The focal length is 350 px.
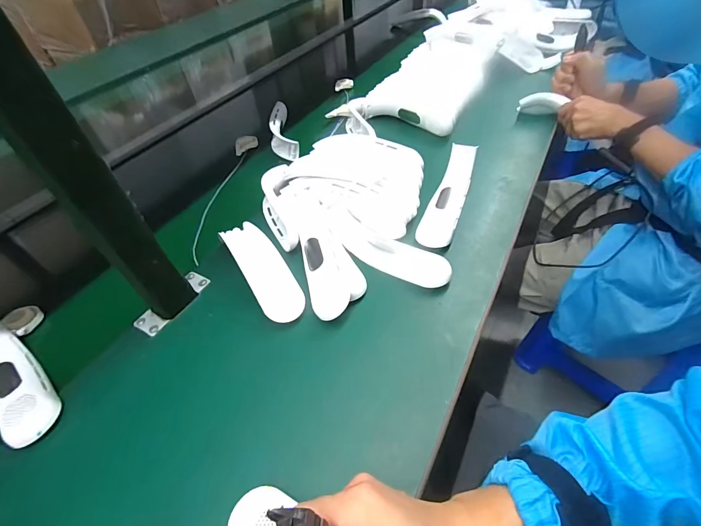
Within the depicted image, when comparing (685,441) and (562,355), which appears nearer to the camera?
(685,441)

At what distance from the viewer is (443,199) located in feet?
1.89

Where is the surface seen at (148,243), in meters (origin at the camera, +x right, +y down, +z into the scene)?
(-0.222, -0.022, 0.384)

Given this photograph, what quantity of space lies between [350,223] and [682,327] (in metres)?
0.70

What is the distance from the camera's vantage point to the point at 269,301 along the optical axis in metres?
0.43

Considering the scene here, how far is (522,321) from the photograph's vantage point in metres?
1.29

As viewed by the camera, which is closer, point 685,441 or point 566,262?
point 685,441

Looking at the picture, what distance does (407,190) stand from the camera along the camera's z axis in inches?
20.83

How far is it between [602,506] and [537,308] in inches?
27.13

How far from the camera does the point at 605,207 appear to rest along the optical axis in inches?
31.43

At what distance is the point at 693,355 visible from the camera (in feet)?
2.71

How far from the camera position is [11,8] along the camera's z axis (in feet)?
4.20

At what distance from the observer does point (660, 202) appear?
24.70 inches

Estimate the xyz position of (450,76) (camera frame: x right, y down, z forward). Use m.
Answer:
(0.238, -0.443, 0.832)

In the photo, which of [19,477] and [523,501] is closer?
[523,501]

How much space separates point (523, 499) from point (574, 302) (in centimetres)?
65.2

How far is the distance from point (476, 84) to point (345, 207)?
517 millimetres

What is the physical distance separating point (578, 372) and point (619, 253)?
0.47 meters

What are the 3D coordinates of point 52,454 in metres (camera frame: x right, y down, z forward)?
(-0.298, 0.191, 0.350)

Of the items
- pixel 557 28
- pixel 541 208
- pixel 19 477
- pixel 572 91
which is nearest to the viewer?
pixel 19 477

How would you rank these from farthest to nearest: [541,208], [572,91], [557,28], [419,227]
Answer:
[557,28] → [541,208] → [572,91] → [419,227]

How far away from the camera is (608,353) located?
0.80m

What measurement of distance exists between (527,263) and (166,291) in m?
0.75
